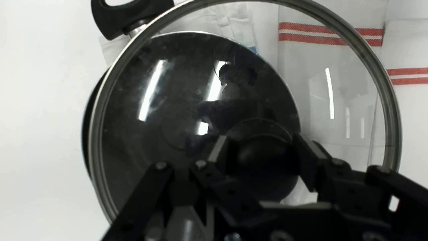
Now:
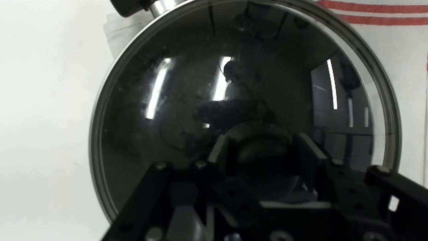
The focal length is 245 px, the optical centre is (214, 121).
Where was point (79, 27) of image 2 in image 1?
[79, 36]
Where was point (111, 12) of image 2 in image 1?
hidden
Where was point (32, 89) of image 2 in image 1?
[40, 85]
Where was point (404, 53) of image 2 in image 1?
[357, 69]
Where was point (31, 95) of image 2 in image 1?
[39, 91]
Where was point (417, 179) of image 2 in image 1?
hidden
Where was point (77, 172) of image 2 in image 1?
[75, 155]
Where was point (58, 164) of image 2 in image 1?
[60, 148]
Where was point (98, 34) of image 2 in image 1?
[95, 42]
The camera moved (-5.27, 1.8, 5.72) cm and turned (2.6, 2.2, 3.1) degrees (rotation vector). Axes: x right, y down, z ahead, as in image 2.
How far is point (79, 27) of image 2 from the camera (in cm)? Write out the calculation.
In image 1: (79, 36)
Lens distortion: small
With the camera's turn undone = (79, 36) rotated by (-2.6, -2.2, -3.1) degrees = (64, 54)
Shift in y = 54 - 27 = 27 px
Pixels from centre = 54 - 121 = -67 px
Depth = (focal length * move down - pixels from centre * move ahead) / shift = (245 * 1.8 - (-67) * 5.72) / 27 = (441 - (-383.24)) / 27 = 824.24 / 27 = 30.5 cm
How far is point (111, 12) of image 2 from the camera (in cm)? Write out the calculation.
In image 1: hidden, so can't triangulate
Estimated depth ~ 30.2 cm
